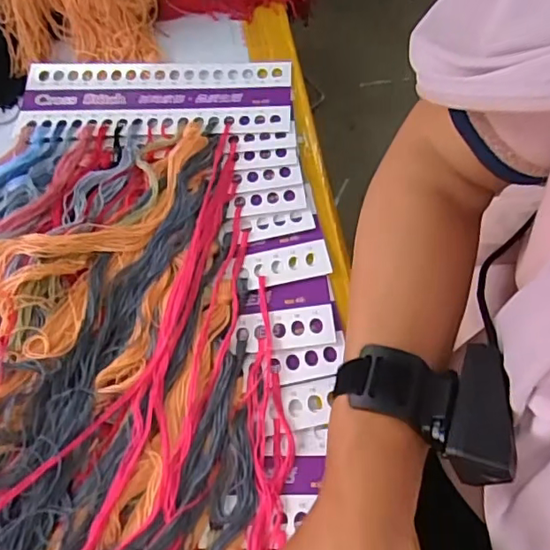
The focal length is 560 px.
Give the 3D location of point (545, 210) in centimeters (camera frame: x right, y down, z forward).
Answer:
(13.2, -3.1, 26.6)

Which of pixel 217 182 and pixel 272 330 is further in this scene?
pixel 217 182

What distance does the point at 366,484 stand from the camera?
27.1 cm

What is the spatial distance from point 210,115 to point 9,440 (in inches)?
11.78

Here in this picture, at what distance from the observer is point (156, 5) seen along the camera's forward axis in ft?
1.76

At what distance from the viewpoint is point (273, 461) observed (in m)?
0.37

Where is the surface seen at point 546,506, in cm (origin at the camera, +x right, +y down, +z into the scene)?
(14.5, 12.3, 29.1)

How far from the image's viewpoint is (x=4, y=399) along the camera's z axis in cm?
36.7

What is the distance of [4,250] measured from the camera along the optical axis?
1.369 feet

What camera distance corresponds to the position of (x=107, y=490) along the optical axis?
35.2 centimetres

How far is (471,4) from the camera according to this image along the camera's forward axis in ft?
0.89

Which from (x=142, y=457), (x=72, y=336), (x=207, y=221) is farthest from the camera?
(x=207, y=221)

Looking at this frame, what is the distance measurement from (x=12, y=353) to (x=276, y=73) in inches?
12.68

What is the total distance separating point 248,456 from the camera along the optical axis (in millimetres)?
362

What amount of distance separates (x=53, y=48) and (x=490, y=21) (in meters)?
0.44

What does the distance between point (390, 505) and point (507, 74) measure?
0.21 meters

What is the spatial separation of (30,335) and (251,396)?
15.9cm

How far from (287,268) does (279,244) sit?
2.3 cm

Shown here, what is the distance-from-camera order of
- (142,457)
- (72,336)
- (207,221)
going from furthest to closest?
(207,221), (72,336), (142,457)

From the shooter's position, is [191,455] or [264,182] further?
[264,182]

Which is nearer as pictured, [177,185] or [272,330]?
[272,330]

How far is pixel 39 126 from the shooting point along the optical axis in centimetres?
50.1

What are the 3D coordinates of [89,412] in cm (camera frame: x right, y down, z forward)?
(-12.0, 9.0, 36.9)
